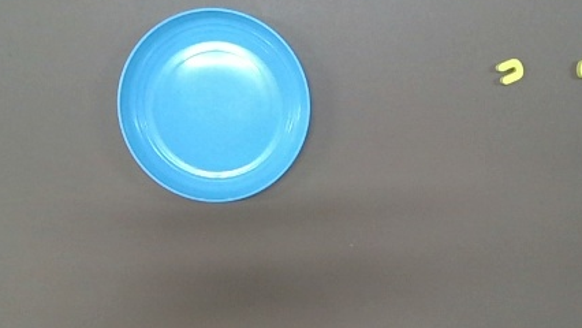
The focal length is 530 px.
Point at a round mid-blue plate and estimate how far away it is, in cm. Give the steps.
Location: (212, 94)
Opposite edges: (213, 8), (213, 201)
Size in the image = 201 - 8 = 193 px
Physical size ≈ 19.8 cm
Distance = focal length * physical size / size in the image = 530 * 19.8 / 193 = 54.4 cm
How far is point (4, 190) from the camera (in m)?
0.584
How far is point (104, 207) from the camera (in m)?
0.588
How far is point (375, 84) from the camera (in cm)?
56.3
